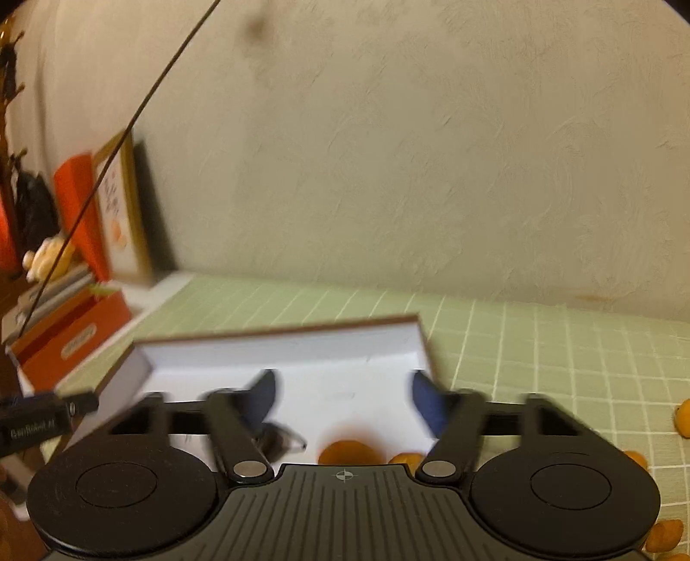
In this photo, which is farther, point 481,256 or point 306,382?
point 481,256

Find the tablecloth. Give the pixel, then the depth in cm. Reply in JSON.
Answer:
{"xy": [538, 345], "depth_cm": 27.8}

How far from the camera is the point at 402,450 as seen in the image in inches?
8.42

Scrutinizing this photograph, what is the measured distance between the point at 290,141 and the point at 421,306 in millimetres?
275

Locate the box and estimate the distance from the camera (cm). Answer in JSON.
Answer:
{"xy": [301, 345], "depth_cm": 30.8}

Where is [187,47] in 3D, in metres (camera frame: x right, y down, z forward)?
(-0.262, -0.417, 0.368)

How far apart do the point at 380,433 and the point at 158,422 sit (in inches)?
7.59

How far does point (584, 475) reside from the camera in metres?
0.045

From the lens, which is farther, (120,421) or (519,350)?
(519,350)

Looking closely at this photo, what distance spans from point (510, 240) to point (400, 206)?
0.458 ft

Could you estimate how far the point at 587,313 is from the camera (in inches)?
11.65

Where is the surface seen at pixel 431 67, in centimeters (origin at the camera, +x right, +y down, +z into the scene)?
(9.4, -24.8, 27.5)

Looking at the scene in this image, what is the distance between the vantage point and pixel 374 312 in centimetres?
37.7

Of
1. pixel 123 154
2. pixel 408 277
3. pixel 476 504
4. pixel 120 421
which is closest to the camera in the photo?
pixel 476 504

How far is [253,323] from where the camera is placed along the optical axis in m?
0.396

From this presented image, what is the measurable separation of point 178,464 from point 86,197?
90.4cm

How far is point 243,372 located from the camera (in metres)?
0.320

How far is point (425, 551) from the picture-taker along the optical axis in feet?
0.120

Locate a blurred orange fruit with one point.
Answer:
(349, 451)

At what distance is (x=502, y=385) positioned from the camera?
24.9 centimetres
